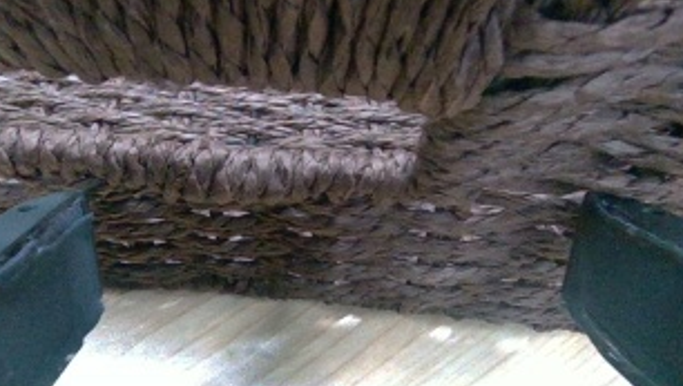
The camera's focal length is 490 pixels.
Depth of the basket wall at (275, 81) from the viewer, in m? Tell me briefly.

Seen from the camera, the basket wall at (275, 81) lies at a depth of 0.067 m.

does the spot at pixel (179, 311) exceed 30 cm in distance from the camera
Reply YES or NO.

NO

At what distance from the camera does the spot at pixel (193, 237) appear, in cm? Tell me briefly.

In camera coordinates, the spot at pixel (193, 237) has a depth of 12.4 cm.

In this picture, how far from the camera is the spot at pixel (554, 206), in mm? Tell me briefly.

The spot at pixel (554, 206) has a depth from the camera of 94 mm.

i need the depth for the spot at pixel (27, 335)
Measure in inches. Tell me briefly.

The range from the camera to the spot at pixel (27, 335) is 2.5 in.

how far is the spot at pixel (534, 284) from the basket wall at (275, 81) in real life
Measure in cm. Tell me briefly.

The distance from the basket wall at (275, 81) to the spot at pixel (534, 284) is 9.8 cm.

